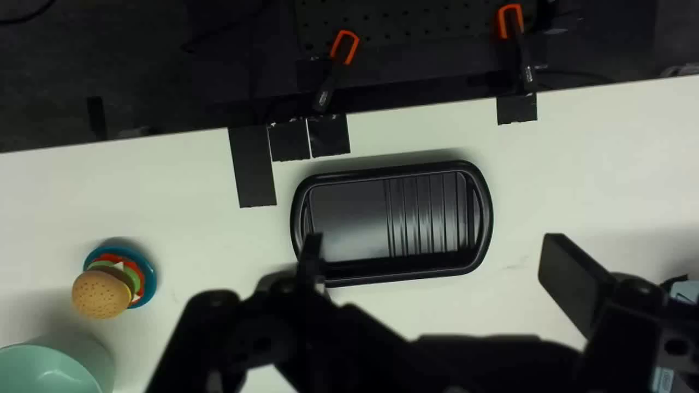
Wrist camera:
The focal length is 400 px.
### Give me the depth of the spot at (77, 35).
Along the camera's viewing axis, the spot at (77, 35) is 119.1 cm out.

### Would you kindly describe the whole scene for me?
The camera looks down on a white tabletop with a black ridged tray near the middle and strips of black tape by the table's far edge. A toy burger on a blue base and part of a mint green dish are on the left, while two clamps with orange tips are at the far edge. Dark gripper parts fill much of the bottom of the view, and the area beyond the table is dark.

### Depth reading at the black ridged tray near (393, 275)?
The estimated depth of the black ridged tray near (393, 275) from the camera is 52.7 cm.

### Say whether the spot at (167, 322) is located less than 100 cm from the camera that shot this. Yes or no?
Yes

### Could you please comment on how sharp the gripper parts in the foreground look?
The gripper parts look dark and somewhat blurry.

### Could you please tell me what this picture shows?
A black ridged tray sits on a white table, with a toy burger and a mint green dish to the left and dark gripper parts in the foreground.

